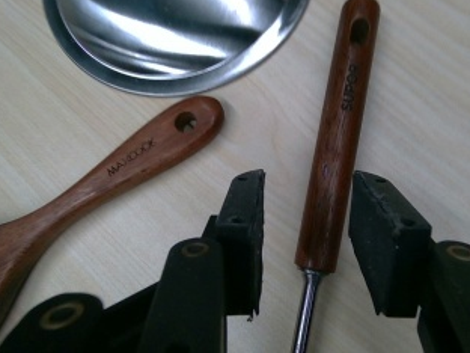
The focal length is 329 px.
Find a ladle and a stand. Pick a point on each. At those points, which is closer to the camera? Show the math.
Ladle: at (333, 134), depth ≈ 14.3 cm
Stand: at (175, 36), depth ≈ 16.4 cm
Depths: 14.3 < 16.4
Closer: ladle
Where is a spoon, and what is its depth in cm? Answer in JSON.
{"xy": [118, 168], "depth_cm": 14.7}
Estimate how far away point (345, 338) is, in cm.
14.2
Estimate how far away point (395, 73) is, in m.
0.158
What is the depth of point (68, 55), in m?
0.171
